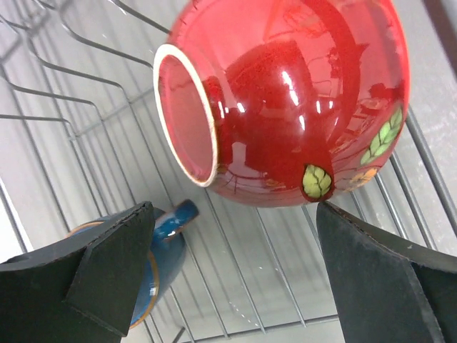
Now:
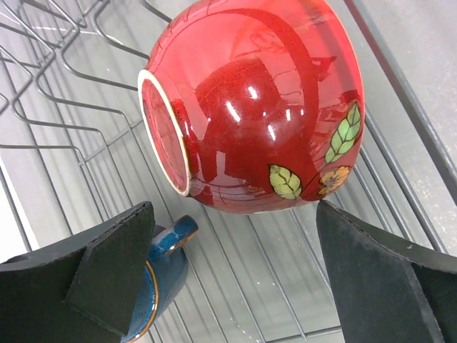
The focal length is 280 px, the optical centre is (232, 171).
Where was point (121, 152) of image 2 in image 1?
[116, 129]
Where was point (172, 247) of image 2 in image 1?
[172, 233]
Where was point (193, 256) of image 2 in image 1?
[191, 239]
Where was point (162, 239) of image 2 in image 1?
[162, 224]
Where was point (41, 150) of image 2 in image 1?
[27, 121]
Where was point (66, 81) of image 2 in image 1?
[53, 44]
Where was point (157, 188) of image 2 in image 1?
[154, 168]
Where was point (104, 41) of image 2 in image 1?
[99, 3]
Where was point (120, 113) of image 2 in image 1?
[117, 86]
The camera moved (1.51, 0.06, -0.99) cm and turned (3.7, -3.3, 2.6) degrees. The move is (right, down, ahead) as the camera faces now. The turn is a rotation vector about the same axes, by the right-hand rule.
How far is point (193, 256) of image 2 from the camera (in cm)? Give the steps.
Match in image 1: (191, 239)
Lens distortion: small
Without the rotation = (191, 239) rotated by (-3.7, 3.3, -2.6) degrees = (210, 259)
Shift in x = 210 - 193 = 17 px
Pixels from centre = 210 - 232 = -22 px
Depth = (focal length * move right - pixels from centre * move ahead) / shift = (280 * 1.51 - (-22) * (-0.99)) / 17 = (422.8 - 21.78) / 17 = 401.02 / 17 = 23.6 cm
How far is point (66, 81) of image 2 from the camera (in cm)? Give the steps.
Match in image 1: (53, 44)
Lens distortion: small
Without the rotation = (53, 44) rotated by (-3.7, 3.3, -2.6) degrees = (74, 76)
Shift in x = 74 - 66 = 8 px, too small to triangulate
Depth by eye ≈ 28.5 cm
